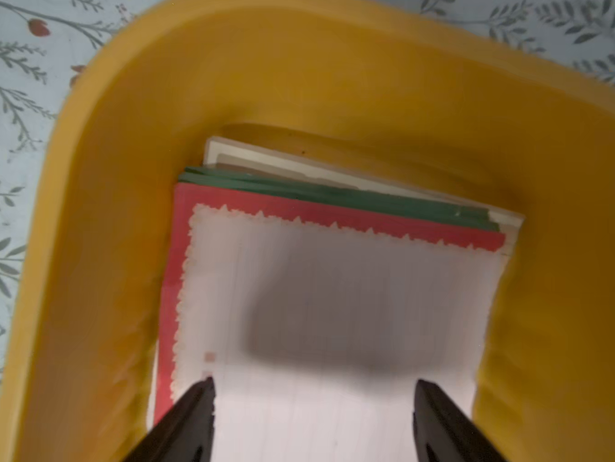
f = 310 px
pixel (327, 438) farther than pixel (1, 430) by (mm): 59
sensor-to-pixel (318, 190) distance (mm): 117
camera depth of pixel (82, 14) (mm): 125
